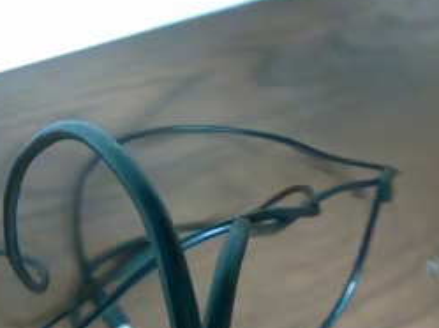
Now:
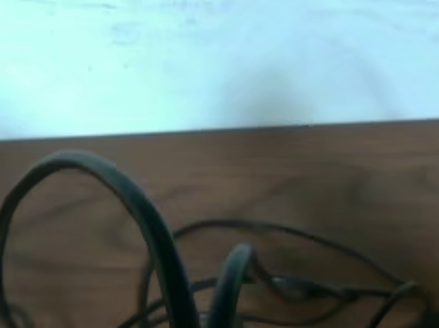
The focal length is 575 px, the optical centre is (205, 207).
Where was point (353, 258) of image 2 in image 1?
[275, 143]
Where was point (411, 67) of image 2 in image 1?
out of view
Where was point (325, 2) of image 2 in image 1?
out of view
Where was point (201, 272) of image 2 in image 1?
[107, 198]
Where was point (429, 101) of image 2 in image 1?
out of view
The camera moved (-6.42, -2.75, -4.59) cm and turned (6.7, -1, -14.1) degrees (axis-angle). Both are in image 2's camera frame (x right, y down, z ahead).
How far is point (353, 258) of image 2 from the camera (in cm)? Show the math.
Match in image 1: (275, 143)
Lens distortion: small
With the camera's turn undone = (275, 143) rotated by (-6.7, 1, 14.1) degrees = (290, 230)
Disparity in x = 290 - 353 = -63 px
Pixels from centre = 290 - 205 = 85 px
Depth = (focal length * move right - pixels from centre * move ahead) / disparity = (575 * (-6.42) - 85 * (-4.59)) / (-63) = (-3691.5 - (-390.15)) / (-63) = -3301.35 / (-63) = 52.4 cm
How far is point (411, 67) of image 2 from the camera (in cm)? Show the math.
Match in image 1: out of view, so can't triangulate
Depth: about 58.0 cm
